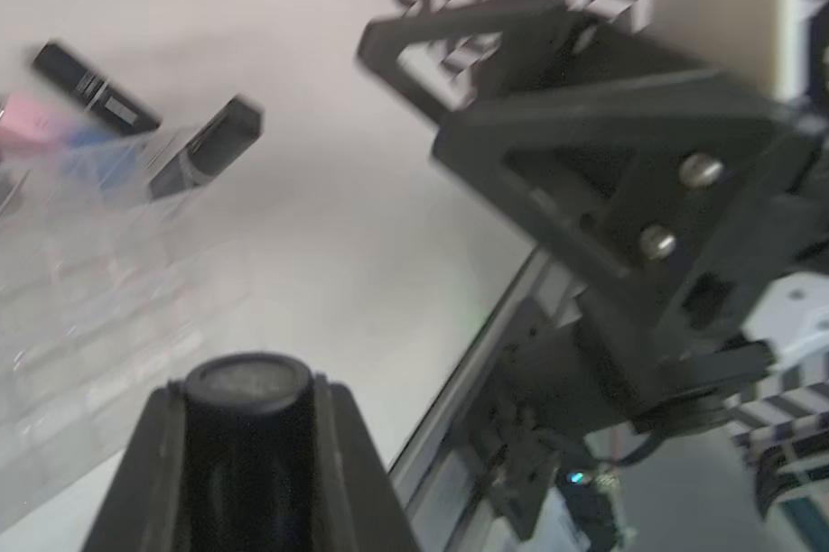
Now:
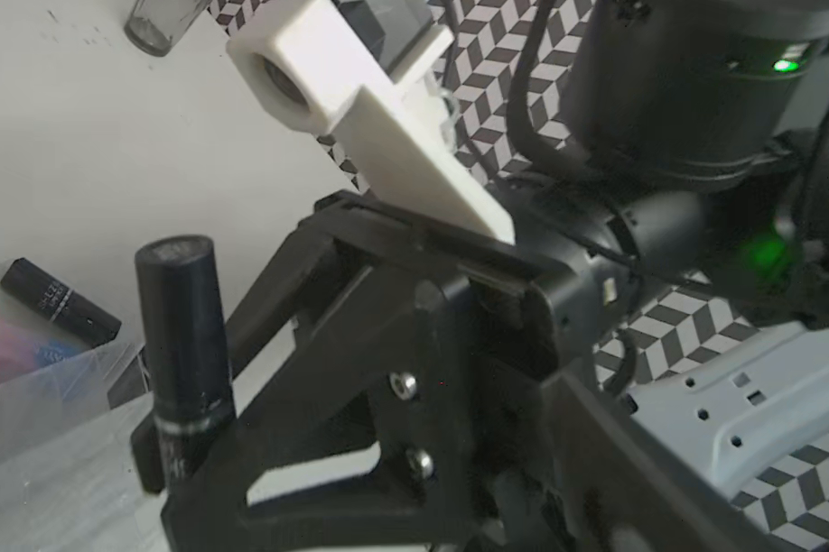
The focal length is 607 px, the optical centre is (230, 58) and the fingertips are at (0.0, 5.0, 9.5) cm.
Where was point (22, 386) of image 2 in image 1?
[54, 165]
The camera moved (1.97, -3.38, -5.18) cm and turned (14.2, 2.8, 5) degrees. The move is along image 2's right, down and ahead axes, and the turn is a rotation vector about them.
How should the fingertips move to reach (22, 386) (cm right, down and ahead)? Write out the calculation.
Same point in image 1: (54, 165)
Lens distortion: small, but non-square pixels can throw off triangulation
Depth ~ 30.2 cm
Right of the camera ~ -10.5 cm
Down from the camera ~ 15.3 cm
Offset = (right, down, depth) - fingertips = (-10.5, 15.3, 30.2) - (0.0, 5.0, 9.5) = (-10.5, 10.3, 20.7) cm
Between the fingers? no
